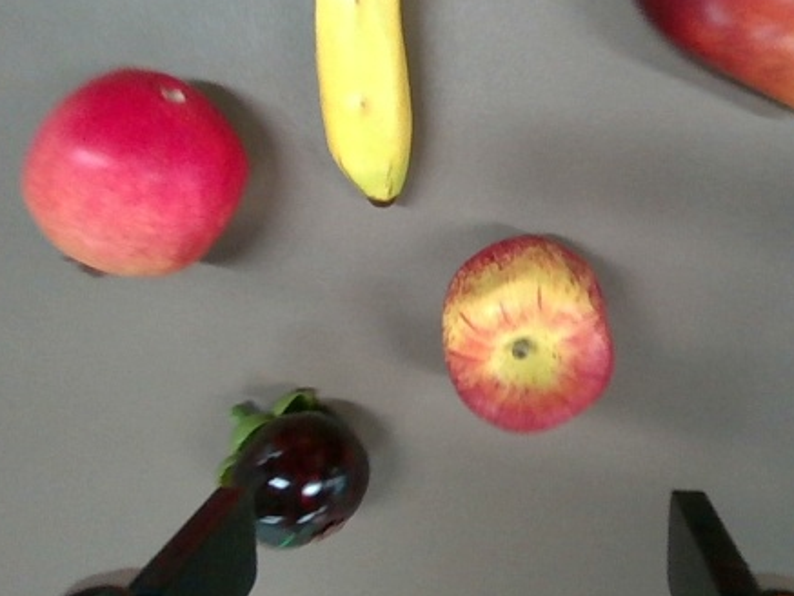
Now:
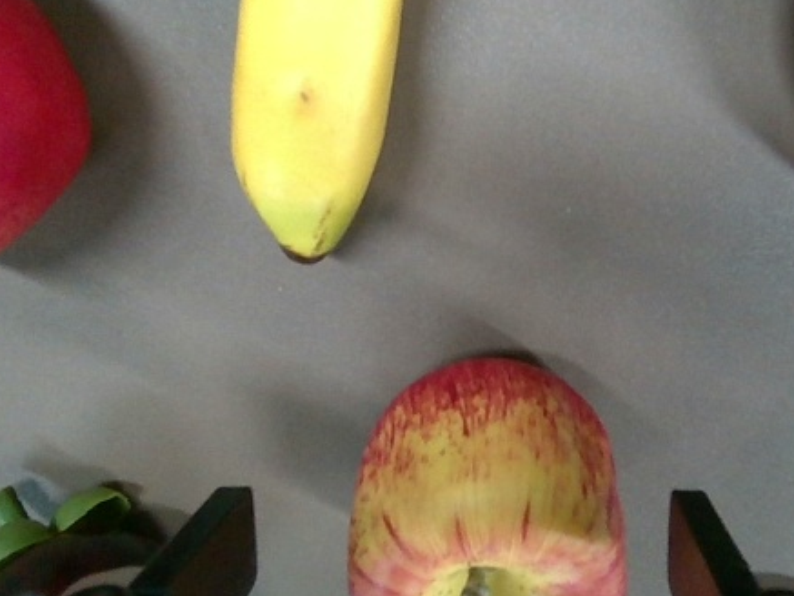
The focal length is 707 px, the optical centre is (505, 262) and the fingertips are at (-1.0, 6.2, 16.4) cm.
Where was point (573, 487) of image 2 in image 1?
[564, 279]
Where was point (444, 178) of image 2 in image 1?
[456, 142]
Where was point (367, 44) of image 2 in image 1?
[389, 66]
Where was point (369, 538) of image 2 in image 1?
[454, 330]
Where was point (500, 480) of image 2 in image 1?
[522, 280]
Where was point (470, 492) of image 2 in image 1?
[506, 289]
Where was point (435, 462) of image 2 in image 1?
[485, 284]
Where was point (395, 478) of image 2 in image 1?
[463, 296]
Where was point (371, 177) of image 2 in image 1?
[411, 143]
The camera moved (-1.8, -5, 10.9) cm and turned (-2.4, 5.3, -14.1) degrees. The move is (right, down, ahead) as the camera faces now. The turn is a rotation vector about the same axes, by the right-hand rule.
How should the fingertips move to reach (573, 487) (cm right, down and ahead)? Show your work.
Match in image 1: (564, 279)
Lens distortion: small
With the camera's turn undone = (564, 279) rotated by (2.4, -5.3, 14.1) degrees = (497, 255)
Parallax in y = 255 - 487 = -232 px
Pixels from centre = 255 - 262 = -7 px
Depth = (focal length × move down - pixels from centre × move ahead) / parallax = (707 × (-5) - (-7) × 10.9) / (-232) = (-3535 - (-76.3)) / (-232) = -3458.7 / (-232) = 14.9 cm
Right of the camera = (x - centre x) × depth / focal length = (573 - 505) × 14.9 / 707 = 1.4 cm
Down from the camera = (y - centre y) × depth / focal length = (487 - 262) × 14.9 / 707 = 4.7 cm
From the fingertips = (right, down, depth) - fingertips = (1.4, 4.7, 14.9) - (-1.0, 6.2, 16.4) = (2.4, -1.5, -1.5) cm
Would closing now pinch that exact spot? maybe
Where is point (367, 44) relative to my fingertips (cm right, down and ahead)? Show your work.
Match in image 1: (389, 66)
Lens distortion: small
With the camera's turn undone = (389, 66) rotated by (2.4, -5.3, 14.1) degrees = (376, -1)
Parallax in y = -1 - 44 = -45 px
Pixels from centre = -1 - 262 = -263 px
Depth = (focal length × move down - pixels from centre × move ahead) / parallax = (707 × (-5) - (-263) × 10.9) / (-45) = (-3535 - (-2866.7)) / (-45) = -668.3 / (-45) = 14.9 cm
Right of the camera = (x - centre x) × depth / focal length = (367 - 505) × 14.9 / 707 = -2.9 cm
Down from the camera = (y - centre y) × depth / focal length = (44 - 262) × 14.9 / 707 = -4.6 cm
From the fingertips = (right, down, depth) - fingertips = (-2.9, -4.6, 14.9) - (-1.0, 6.2, 16.4) = (-1.9, -10.8, -1.5) cm
Would closing now pinch that exact spot? no
